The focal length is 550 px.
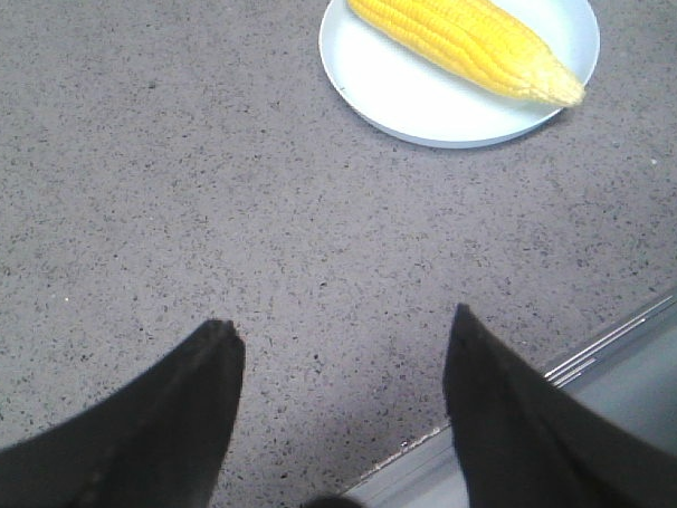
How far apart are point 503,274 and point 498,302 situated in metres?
0.017

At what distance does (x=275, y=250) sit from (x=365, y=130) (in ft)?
0.335

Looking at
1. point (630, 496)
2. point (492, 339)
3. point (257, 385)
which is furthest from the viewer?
point (257, 385)

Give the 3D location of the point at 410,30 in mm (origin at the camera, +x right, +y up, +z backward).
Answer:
(47, 145, -351)

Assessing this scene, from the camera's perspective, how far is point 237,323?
0.306 m

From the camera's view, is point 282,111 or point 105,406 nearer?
point 105,406

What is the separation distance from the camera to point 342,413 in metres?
0.279

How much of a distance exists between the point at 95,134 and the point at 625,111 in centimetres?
34.9

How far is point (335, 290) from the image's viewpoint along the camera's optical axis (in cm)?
30.9

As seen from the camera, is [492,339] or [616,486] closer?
[616,486]

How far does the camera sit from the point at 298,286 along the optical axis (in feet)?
1.025

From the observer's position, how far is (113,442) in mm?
73

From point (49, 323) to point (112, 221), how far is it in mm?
69

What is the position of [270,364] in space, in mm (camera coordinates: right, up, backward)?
(-36, -59, -294)

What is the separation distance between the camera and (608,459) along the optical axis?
2.78 inches

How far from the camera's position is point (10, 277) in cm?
33.2

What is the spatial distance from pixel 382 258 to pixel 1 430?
0.221 m

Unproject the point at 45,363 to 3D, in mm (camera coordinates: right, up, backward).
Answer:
(-160, -60, -306)

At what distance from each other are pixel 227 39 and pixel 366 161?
15.5 centimetres

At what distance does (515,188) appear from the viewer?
32.7cm

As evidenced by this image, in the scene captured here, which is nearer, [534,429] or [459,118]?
[534,429]

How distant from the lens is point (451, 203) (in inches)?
12.86

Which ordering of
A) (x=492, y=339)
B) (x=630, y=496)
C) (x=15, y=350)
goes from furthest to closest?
(x=15, y=350), (x=492, y=339), (x=630, y=496)
